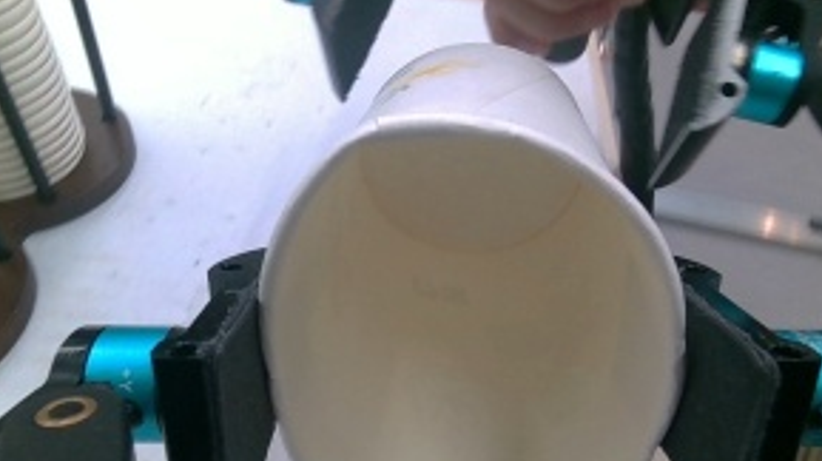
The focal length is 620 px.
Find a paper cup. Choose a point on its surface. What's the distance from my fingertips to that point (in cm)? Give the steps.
Where the fingertips would meet: at (453, 328), depth ≈ 11.4 cm
Paper cup: at (465, 399), depth ≈ 10.3 cm
Forward = object depth - fingertip depth = 10.3 - 11.4 = -1.1 cm
Right of the fingertips ≈ 0.1 cm
Down from the fingertips ≈ 1.1 cm
Straight-line distance = sqrt(forward^2 + right^2 + down^2) = sqrt((-1.1)^2 + 0.1^2 + 1.1^2) = 1.6 cm
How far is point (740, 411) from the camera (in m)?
0.07
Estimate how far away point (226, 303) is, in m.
0.08
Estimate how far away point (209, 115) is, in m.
0.36
